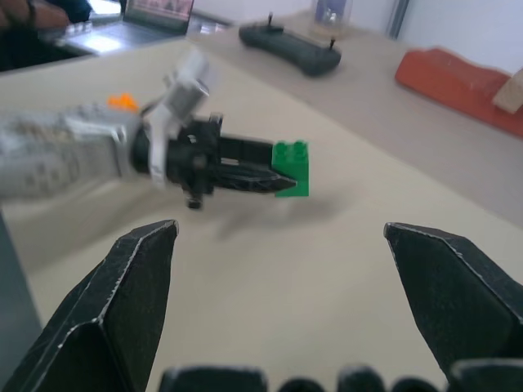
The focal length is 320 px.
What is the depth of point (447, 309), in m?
0.072
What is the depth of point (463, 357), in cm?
6.7
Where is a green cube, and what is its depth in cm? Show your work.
Location: (292, 167)
Opposite edges: (273, 169), (308, 169)
Span in the image = 308 − 273 = 35 px
Actual span ≈ 3.1 cm
Distance = focal length × actual span / span in the image = 320 × 3.1 / 35 = 28.3 cm
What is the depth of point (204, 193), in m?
0.275
